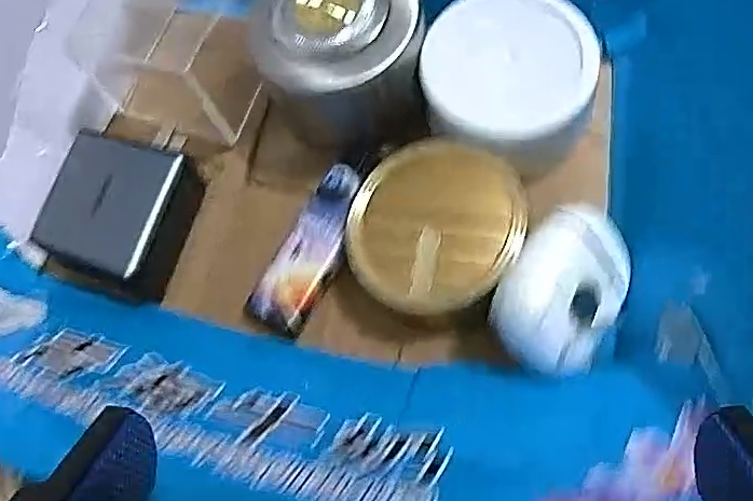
Prompt: Which way, left or right, should the robot turn its wrist to bring the dark charger to the middle of the picture?
Response: left

Prompt: After mirroring the image left-to-right, is the dark charger on the left or right side?
Response: right

Prompt: If the wrist turned the camera toward the white earbud case at 563,289, would it be turning left or right?
Response: right

Prompt: Where, left or right, would the white tin at 509,73 be in a top-bottom flipped copy of the picture?
Response: right

